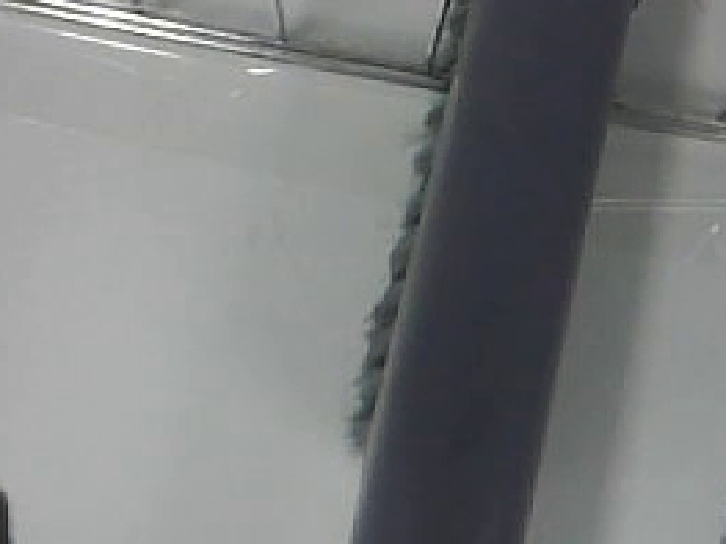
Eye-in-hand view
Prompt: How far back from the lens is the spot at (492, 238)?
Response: about 10.0 inches

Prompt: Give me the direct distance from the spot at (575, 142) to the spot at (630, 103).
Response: about 3.6 inches

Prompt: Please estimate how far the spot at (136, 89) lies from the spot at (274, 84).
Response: about 1.4 inches

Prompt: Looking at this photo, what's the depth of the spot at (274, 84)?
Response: about 13.7 inches

